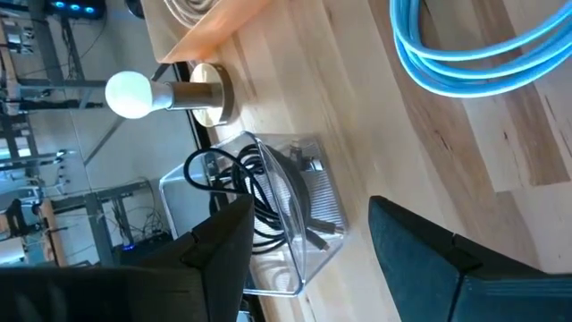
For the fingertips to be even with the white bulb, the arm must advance 0.267 m.
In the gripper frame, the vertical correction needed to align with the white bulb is 0.011 m up.
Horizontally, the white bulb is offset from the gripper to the left.
